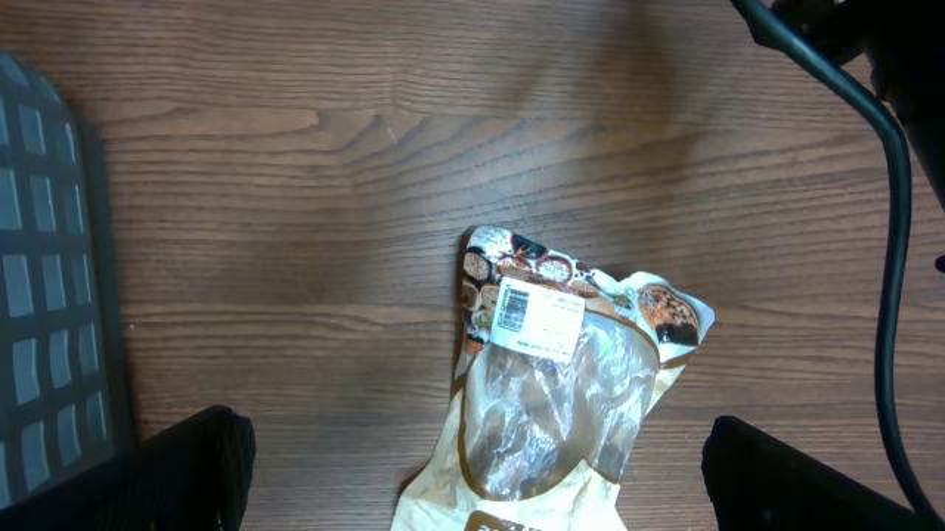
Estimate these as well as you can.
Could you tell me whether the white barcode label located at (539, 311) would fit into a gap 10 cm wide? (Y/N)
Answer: Y
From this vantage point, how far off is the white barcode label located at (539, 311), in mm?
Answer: 271 mm
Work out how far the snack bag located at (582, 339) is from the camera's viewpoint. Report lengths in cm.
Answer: 27.2 cm
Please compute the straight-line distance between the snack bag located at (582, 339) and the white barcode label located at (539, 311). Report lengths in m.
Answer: 0.029 m
